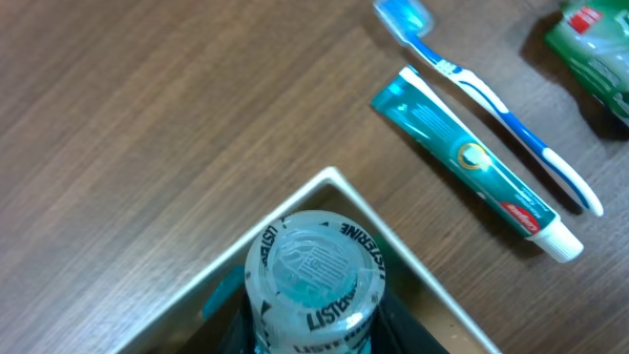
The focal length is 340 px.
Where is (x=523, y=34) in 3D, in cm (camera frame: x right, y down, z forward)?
(13.5, -9.2, 21.7)

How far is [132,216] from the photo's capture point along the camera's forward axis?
0.240 m

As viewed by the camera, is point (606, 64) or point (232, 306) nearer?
point (232, 306)

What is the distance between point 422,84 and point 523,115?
6.7 cm

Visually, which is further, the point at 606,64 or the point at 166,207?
the point at 166,207

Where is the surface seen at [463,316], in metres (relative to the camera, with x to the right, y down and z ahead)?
(0.091, 0.085, 0.206)

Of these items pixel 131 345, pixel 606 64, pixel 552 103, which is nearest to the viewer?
pixel 606 64

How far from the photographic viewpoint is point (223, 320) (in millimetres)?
70

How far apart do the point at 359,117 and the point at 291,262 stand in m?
0.164

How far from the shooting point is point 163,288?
0.761ft

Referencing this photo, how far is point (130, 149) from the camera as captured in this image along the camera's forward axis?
24.5 centimetres

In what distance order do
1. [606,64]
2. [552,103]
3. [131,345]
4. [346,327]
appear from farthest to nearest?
[131,345] > [552,103] > [606,64] > [346,327]

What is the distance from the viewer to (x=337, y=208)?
0.725 feet

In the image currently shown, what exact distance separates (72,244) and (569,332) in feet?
1.085

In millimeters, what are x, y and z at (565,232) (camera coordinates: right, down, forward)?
(138, 31, 185)

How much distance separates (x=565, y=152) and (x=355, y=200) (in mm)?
132

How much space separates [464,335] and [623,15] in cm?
19.9

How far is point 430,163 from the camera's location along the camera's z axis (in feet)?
0.712

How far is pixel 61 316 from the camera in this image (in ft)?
0.786

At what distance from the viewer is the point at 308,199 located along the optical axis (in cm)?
22.5

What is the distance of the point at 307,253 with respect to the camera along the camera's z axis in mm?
78

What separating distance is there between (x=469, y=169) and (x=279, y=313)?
6.41 inches

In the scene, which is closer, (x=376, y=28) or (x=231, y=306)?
(x=231, y=306)
